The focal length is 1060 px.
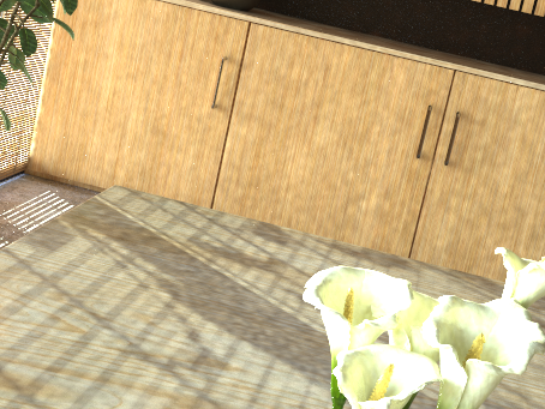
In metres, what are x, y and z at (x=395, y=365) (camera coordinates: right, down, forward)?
(0.12, 0.16, 1.06)

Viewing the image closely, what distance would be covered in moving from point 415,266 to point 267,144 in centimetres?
346

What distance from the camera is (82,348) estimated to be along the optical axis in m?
1.98

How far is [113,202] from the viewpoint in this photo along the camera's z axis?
2.98 metres

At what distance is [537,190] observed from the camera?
6.14 m

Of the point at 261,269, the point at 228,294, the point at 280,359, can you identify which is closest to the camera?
the point at 280,359

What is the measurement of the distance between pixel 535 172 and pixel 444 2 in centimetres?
138

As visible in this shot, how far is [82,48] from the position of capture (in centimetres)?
646

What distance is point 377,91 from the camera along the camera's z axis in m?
6.20

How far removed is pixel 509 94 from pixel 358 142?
0.93 metres

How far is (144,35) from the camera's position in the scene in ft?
20.9

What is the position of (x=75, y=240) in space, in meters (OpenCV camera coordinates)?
(-0.47, 0.08, 2.58)

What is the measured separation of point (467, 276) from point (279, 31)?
11.5 ft

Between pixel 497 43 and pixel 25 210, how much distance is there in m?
3.13

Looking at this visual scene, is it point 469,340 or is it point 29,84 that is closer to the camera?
point 469,340

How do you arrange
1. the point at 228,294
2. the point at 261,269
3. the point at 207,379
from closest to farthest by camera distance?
the point at 207,379
the point at 228,294
the point at 261,269

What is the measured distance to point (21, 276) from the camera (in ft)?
7.46

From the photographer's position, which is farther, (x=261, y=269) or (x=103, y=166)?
(x=103, y=166)

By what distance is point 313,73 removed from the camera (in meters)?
6.24

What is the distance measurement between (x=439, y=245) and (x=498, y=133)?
0.75m

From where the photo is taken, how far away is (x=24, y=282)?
2.24 metres

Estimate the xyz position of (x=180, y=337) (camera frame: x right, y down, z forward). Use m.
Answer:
(-0.18, 0.26, 2.12)
